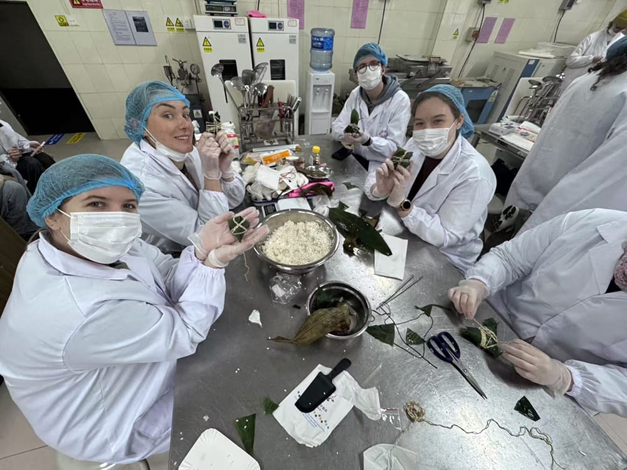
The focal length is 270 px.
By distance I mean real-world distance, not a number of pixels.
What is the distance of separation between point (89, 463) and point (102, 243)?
83 centimetres

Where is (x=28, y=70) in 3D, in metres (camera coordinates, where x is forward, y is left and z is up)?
(5.40, 5.76, 3.33)

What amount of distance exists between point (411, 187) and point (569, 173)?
1.17 metres

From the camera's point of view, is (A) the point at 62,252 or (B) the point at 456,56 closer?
(A) the point at 62,252

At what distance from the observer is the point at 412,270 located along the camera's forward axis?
4.45 ft

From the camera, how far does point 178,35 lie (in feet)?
12.6

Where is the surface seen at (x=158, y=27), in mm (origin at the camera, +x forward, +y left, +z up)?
(3725, 2164, 2889)

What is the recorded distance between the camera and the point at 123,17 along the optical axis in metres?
3.57

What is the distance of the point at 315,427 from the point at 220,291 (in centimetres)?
58

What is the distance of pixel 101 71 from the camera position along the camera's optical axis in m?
3.88

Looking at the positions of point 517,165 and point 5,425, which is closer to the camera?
point 5,425

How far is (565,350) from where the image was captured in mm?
1146

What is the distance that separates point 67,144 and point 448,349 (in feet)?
19.0

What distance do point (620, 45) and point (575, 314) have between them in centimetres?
199

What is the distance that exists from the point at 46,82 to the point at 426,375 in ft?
27.5

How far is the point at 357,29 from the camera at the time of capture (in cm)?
439

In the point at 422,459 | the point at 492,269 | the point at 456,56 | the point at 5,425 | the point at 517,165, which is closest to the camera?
the point at 422,459

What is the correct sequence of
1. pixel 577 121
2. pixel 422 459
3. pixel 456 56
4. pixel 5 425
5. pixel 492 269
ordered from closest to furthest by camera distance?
pixel 422 459, pixel 492 269, pixel 5 425, pixel 577 121, pixel 456 56

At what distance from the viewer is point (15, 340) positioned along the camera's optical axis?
0.79 metres

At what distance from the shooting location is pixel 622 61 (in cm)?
178

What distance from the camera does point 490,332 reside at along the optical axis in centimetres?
105

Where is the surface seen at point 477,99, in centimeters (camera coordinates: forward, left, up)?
(489, -300, 249)

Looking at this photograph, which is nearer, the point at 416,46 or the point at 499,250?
the point at 499,250
